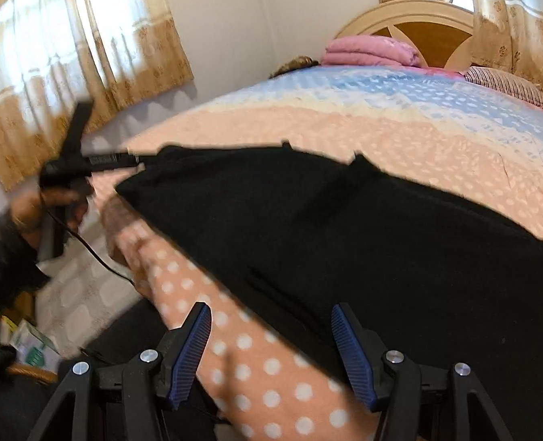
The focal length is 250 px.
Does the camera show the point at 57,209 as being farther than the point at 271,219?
Yes

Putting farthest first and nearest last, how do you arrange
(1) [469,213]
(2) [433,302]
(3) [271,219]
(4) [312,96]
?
(4) [312,96], (3) [271,219], (1) [469,213], (2) [433,302]

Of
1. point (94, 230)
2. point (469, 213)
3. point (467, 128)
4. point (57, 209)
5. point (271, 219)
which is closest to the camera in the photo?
point (469, 213)

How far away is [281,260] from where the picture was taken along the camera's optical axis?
16.7 centimetres

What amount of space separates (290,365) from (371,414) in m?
0.055

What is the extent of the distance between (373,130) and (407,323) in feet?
1.026

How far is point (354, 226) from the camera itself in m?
0.163

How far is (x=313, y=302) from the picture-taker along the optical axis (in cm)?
13.8

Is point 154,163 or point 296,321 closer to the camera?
point 296,321

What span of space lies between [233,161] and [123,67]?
5.187ft

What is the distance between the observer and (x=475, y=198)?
6.68 inches

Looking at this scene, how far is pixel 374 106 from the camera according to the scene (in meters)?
0.459

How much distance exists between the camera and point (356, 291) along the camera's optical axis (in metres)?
0.132

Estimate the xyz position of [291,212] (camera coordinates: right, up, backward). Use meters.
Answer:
(0.016, 0.006, -0.192)

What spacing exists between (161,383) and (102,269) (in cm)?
151.6

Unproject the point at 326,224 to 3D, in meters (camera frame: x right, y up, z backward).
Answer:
(0.039, -0.003, -0.173)

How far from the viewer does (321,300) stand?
13.7cm

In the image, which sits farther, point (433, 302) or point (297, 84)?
point (297, 84)

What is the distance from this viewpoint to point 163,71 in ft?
4.543

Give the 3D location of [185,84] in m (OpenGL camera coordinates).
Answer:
(-0.633, 1.031, -1.586)

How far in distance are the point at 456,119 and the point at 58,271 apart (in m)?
2.199

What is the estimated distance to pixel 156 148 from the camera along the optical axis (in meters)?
0.520

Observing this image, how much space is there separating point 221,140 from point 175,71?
1476 millimetres
